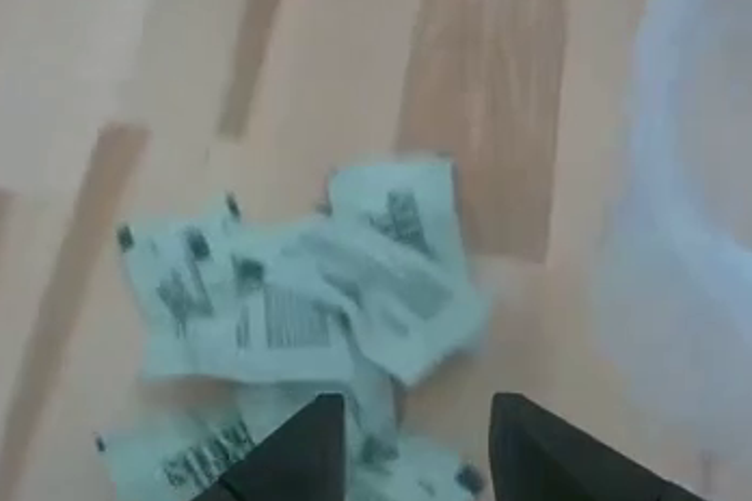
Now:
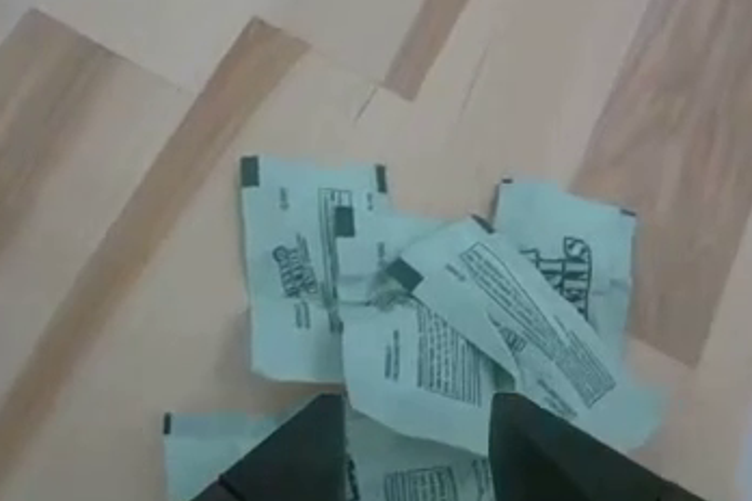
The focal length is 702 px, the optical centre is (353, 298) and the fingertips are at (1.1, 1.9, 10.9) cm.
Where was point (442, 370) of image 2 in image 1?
[290, 329]
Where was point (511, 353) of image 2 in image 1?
[350, 299]
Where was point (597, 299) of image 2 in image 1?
[431, 233]
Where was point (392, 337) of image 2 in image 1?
[241, 318]
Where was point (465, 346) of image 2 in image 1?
[310, 306]
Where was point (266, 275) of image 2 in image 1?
[157, 308]
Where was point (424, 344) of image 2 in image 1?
[272, 314]
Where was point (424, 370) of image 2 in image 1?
[273, 333]
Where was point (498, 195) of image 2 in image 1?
[328, 184]
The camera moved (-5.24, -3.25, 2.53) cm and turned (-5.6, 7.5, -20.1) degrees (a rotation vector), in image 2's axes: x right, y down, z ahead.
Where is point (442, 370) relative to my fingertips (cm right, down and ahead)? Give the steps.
In image 1: (290, 329)
Lens distortion: small
Corrected for the turn = (290, 329) rotated by (5.6, -7.5, 20.1) degrees = (202, 221)
Parallax in x = 202 - 442 = -240 px
Pixels from centre = 202 - 353 = -151 px
Depth = (focal length * move right - pixels from centre * move ahead) / parallax = (702 * (-5.24) - (-151) * 2.53) / (-240) = (-3678.48 - (-382.03)) / (-240) = -3296.45 / (-240) = 13.7 cm
Right of the camera = (x - centre x) * depth / focal length = (442 - 353) * 13.7 / 702 = 1.7 cm
Down from the camera = (y - centre y) * depth / focal length = (370 - 298) * 13.7 / 702 = 1.4 cm
From the fingertips = (right, down, depth) - fingertips = (1.7, 1.4, 13.7) - (1.1, 1.9, 10.9) = (0.6, -0.5, 2.8) cm
Would the fingertips close on that exact spot? no
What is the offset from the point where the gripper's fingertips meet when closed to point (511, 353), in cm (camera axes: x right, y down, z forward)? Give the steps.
In image 1: (350, 299)
Lens distortion: small
Corrected for the turn = (350, 299) rotated by (5.6, -7.5, 20.1) degrees = (271, 214)
Parallax in x = 271 - 511 = -240 px
Pixels from centre = 271 - 353 = -82 px
Depth = (focal length * move right - pixels from centre * move ahead) / parallax = (702 * (-5.24) - (-82) * 2.53) / (-240) = (-3678.48 - (-207.46)) / (-240) = -3471.02 / (-240) = 14.5 cm
Right of the camera = (x - centre x) * depth / focal length = (511 - 353) * 14.5 / 702 = 3.3 cm
Down from the camera = (y - centre y) * depth / focal length = (353 - 298) * 14.5 / 702 = 1.1 cm
From the fingertips = (right, down, depth) - fingertips = (3.3, 1.1, 14.5) - (1.1, 1.9, 10.9) = (2.2, -0.8, 3.6) cm
Would the fingertips close on that exact spot? no
